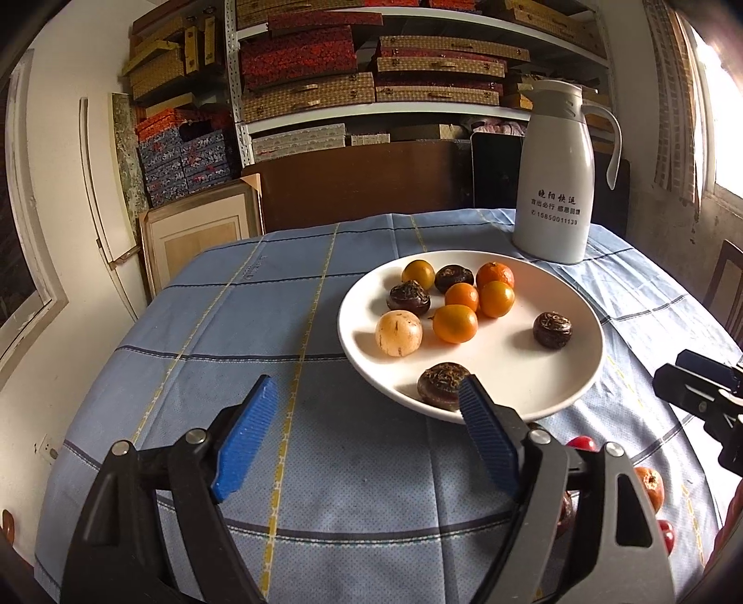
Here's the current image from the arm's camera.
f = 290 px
Teleop here, how wide is the pale tan round fruit near <398, 336> so I can set the jaws in millimeters? Format: JSON
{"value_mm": 40}
Work out whether the pale tan round fruit near <398, 336> or the red cherry tomato near <581, 441> is the more distant one. Format: JSON
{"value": "pale tan round fruit"}
Checking: how far is the blue checked cloth near <390, 510> from my camera right now in millimeters? Format: JSON
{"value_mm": 144}
